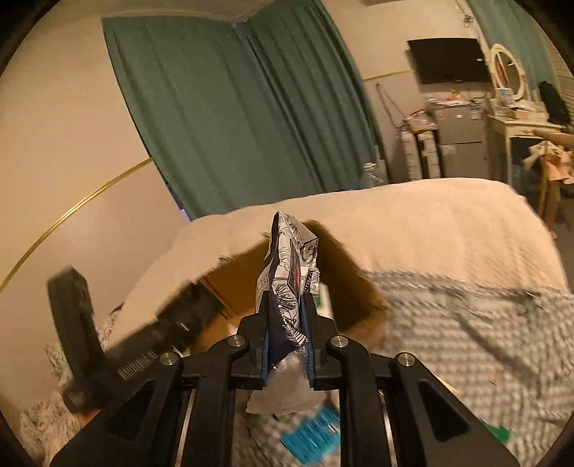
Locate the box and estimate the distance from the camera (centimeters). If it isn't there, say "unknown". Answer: (x=344, y=277), 35.2 cm
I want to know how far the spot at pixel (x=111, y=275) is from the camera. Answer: 79.0 cm.
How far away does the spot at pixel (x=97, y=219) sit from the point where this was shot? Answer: 75.1 cm.
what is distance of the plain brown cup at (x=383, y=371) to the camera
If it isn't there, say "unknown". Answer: unknown
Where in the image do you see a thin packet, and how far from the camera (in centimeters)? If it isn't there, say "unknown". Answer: (x=288, y=266), 12.5 cm
